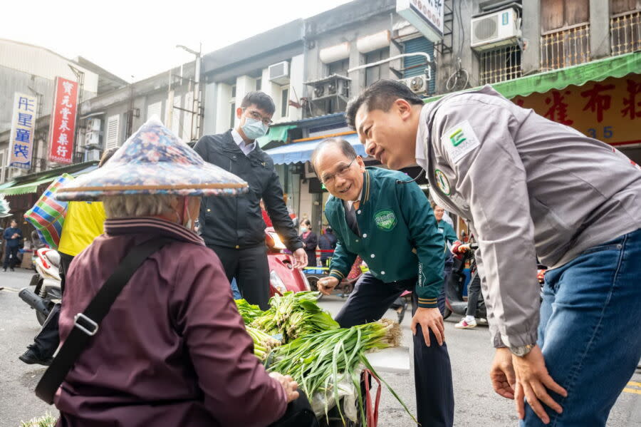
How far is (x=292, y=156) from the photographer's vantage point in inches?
482

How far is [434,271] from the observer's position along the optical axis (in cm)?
253

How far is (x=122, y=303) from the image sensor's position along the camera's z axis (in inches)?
50.4

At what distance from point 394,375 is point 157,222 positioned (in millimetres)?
3429

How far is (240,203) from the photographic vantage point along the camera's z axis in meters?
3.69

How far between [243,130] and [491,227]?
295 cm

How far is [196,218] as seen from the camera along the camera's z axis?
1613 millimetres

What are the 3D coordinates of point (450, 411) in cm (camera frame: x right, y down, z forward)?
(71, 108, 243)

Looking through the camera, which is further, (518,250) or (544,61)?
(544,61)

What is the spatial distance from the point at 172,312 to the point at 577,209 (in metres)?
1.30

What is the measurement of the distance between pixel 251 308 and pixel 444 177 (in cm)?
181

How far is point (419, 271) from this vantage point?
260 cm

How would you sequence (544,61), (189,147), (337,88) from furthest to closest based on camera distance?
(337,88) > (544,61) > (189,147)

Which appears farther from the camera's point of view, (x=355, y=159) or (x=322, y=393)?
(x=355, y=159)

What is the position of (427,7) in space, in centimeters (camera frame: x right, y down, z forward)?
(273, -524, 1138)

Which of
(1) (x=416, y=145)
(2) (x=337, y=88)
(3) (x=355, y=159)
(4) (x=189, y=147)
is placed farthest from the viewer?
(2) (x=337, y=88)

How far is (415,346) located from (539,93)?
30.9 feet

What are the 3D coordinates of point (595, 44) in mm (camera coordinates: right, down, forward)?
(6346, -3902, 10328)

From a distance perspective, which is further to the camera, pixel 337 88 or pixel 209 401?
pixel 337 88

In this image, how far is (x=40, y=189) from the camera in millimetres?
21922

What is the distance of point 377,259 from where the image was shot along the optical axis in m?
2.76

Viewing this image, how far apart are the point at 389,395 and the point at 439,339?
1437mm

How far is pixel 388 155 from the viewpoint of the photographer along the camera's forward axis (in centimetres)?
202
